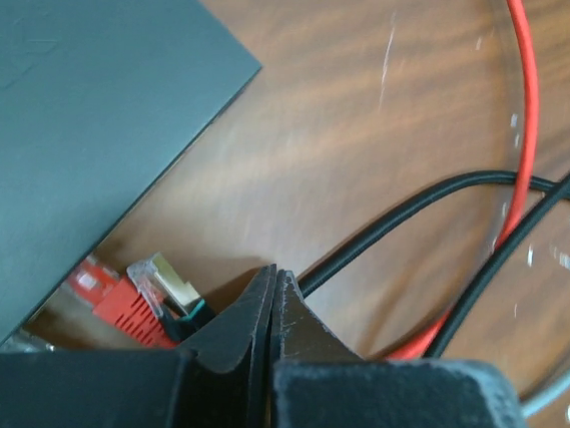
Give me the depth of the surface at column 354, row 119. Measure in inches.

6.7 inches.

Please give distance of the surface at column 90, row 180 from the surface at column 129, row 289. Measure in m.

0.038 meters.

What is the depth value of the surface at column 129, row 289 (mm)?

129 millimeters.

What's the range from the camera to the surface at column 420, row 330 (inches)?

7.0 inches.

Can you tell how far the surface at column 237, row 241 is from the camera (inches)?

6.0 inches.

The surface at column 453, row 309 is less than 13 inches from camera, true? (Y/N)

Y.

